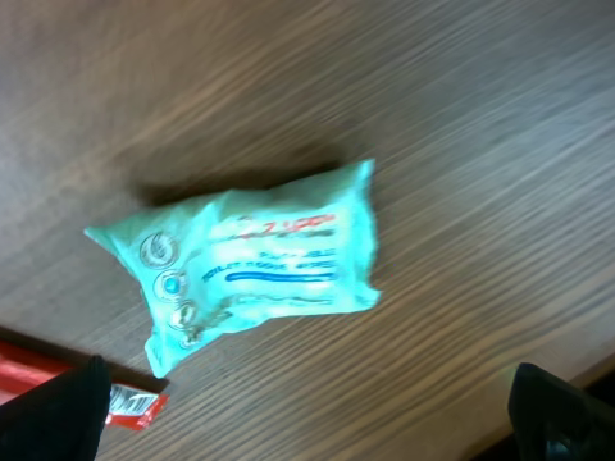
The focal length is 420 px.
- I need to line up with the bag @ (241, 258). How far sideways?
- 31 millimeters to the left
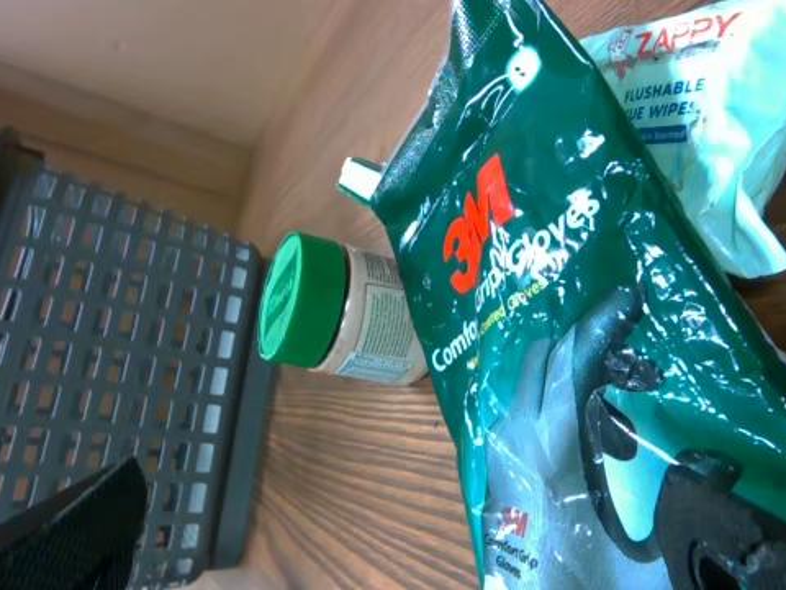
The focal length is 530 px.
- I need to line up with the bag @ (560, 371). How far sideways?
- 48 millimeters to the right
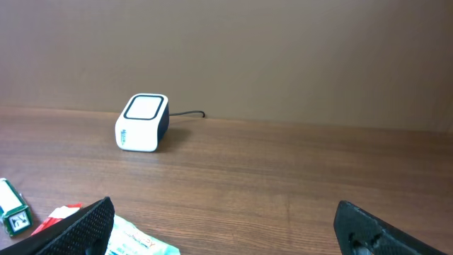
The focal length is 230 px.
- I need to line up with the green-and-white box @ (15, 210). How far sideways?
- 261 millimeters to the left
